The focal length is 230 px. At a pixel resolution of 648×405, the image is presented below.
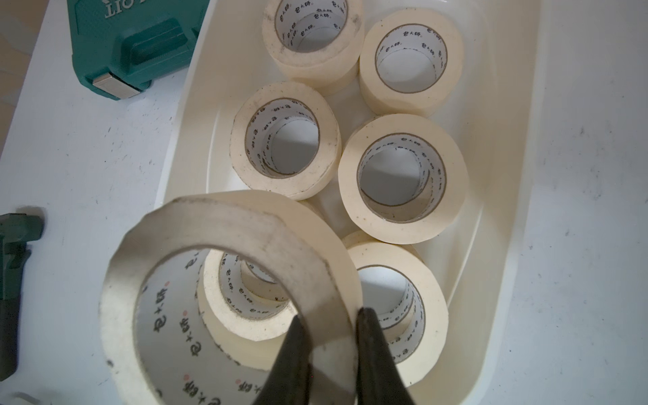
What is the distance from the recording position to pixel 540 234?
257mm

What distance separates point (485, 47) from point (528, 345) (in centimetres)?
32.4

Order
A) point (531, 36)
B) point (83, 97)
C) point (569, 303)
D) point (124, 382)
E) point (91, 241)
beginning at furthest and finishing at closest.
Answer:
point (83, 97), point (91, 241), point (569, 303), point (531, 36), point (124, 382)

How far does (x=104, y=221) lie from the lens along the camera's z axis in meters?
0.334

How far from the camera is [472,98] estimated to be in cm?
27.8

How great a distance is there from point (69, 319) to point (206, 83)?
370mm

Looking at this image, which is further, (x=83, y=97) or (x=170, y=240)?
(x=83, y=97)

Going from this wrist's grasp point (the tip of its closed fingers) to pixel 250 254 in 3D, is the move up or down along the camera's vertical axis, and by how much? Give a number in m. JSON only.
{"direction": "up", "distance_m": 0.033}

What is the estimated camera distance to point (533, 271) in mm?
254

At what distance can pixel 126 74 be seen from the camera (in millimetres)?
317

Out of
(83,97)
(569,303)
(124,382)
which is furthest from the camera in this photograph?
(83,97)

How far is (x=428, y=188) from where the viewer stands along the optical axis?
9.60 inches

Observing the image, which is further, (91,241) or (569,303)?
(91,241)

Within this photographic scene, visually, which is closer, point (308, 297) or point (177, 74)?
point (308, 297)

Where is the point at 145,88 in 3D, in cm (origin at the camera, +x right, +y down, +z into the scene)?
(-27.5, -15.6, 34.3)

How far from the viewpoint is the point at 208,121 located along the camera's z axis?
28.0 cm

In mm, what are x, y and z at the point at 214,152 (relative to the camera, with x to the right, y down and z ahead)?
(-145, -55, 292)

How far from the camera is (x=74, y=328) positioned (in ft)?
1.053

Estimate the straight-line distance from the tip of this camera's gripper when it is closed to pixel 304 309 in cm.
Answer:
2.7

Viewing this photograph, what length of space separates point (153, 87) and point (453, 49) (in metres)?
0.421

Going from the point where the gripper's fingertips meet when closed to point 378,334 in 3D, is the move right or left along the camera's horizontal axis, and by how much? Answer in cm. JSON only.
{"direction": "right", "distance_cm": 1.8}

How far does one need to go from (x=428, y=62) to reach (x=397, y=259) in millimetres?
238

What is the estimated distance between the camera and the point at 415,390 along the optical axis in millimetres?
198

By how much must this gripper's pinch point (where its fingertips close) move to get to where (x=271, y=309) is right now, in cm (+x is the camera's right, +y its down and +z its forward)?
(-5.7, 5.5, 13.7)

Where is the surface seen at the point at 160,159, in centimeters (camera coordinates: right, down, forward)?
(-24.6, -5.4, 33.4)

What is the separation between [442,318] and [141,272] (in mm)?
214

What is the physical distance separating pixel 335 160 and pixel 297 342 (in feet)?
0.578
